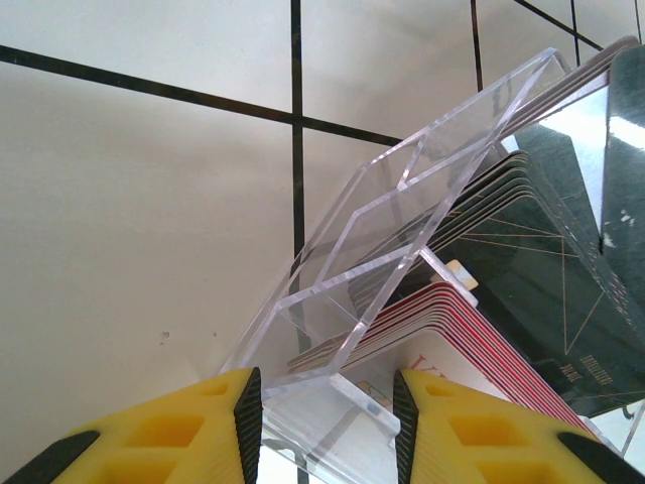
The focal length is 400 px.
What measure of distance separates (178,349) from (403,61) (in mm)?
140

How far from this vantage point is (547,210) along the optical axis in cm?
9.2

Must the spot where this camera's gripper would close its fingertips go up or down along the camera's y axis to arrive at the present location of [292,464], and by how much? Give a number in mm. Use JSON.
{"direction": "down", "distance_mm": 32}

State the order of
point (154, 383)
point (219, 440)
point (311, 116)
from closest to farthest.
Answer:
point (219, 440) → point (154, 383) → point (311, 116)

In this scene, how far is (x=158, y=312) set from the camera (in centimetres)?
10.6

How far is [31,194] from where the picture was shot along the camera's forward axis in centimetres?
9.4

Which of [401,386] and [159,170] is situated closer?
[401,386]

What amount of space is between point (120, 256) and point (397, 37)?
0.138 m

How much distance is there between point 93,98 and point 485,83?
0.171m

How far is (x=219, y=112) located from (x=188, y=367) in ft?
0.246

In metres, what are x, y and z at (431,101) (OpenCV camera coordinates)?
(0.048, -0.062, 0.172)

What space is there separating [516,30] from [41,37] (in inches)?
8.66

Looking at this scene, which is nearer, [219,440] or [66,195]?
[219,440]

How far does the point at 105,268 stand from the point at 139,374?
0.028m

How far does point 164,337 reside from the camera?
0.106m

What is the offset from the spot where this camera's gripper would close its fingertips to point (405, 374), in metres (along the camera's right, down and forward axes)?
(0.017, -0.006, -0.008)

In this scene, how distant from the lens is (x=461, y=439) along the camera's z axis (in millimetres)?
70

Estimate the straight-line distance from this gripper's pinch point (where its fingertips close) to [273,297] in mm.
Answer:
38

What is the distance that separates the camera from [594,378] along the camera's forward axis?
0.388 ft

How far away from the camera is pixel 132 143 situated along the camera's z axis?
0.107m

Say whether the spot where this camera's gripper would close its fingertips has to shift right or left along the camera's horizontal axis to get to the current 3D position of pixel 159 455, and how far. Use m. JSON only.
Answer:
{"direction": "left", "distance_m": 0.025}

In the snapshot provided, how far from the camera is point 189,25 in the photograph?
0.391ft

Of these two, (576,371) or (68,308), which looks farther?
(576,371)

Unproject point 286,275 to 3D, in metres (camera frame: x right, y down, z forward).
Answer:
(-0.011, 0.010, 0.126)

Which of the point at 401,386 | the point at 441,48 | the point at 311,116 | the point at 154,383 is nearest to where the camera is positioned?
the point at 401,386

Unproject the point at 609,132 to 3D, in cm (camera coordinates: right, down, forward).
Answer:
(7.4, -2.9, 10.1)

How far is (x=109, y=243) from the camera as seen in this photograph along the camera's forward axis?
0.102 meters
